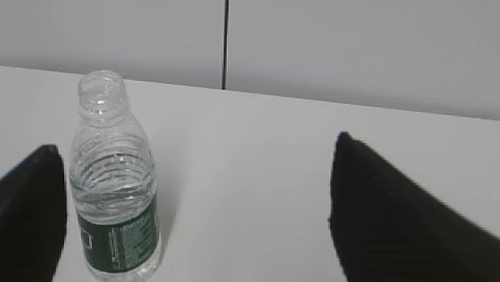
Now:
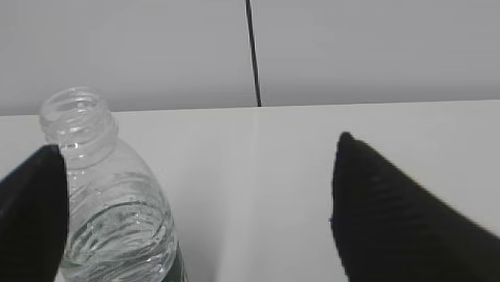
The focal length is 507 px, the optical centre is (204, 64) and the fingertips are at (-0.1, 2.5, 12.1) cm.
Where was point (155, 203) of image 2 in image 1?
[144, 158]
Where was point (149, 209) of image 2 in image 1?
[140, 162]
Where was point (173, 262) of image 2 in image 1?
[151, 200]
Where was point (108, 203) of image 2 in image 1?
[112, 152]
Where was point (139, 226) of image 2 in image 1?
[132, 172]
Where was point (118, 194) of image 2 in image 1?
[120, 147]
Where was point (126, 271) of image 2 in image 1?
[119, 201]
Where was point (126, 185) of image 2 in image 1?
[127, 142]
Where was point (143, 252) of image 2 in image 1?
[132, 190]
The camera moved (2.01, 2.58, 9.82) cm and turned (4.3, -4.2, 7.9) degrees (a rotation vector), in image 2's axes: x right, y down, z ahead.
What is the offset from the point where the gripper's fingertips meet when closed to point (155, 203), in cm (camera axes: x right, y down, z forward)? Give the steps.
Same point in image 1: (144, 158)
Lens distortion: small
With the camera's turn undone = (144, 158) rotated by (-4.3, 4.2, -7.9) degrees = (197, 202)
Shift in x = 197 − 155 = 42 px
Pixels from centre = 197 − 204 = -7 px
Depth = (focal length × move right − pixels from centre × move ahead) / shift = (507 × 2.01 − (-7) × 9.82) / 42 = (1019.07 − (-68.74)) / 42 = 1087.81 / 42 = 25.9 cm
Right of the camera = (x − centre x) × depth / focal length = (155 − 204) × 25.9 / 507 = -2.5 cm
Down from the camera = (y − centre y) × depth / focal length = (203 − 64) × 25.9 / 507 = 7.1 cm
From the fingertips = (right, down, depth) − fingertips = (-2.5, 7.1, 25.9) − (-0.1, 2.5, 12.1) = (-2.4, 4.6, 13.8) cm
Between the fingers? no
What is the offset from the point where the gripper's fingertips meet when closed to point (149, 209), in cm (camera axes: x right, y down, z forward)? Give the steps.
Same point in image 1: (140, 162)
Lens distortion: small
With the camera's turn undone = (140, 162) rotated by (-4.3, 4.2, -7.9) degrees = (193, 207)
Shift in x = 193 − 149 = 44 px
Pixels from centre = 193 − 204 = -11 px
Depth = (focal length × move right − pixels from centre × move ahead) / shift = (507 × 2.01 − (-11) × 9.82) / 44 = (1019.07 − (-108.02)) / 44 = 1127.09 / 44 = 25.6 cm
Right of the camera = (x − centre x) × depth / focal length = (149 − 204) × 25.6 / 507 = -2.8 cm
Down from the camera = (y − centre y) × depth / focal length = (209 − 64) × 25.6 / 507 = 7.3 cm
From the fingertips = (right, down, depth) − fingertips = (-2.8, 7.3, 25.6) − (-0.1, 2.5, 12.1) = (-2.7, 4.8, 13.5) cm
Between the fingers? no
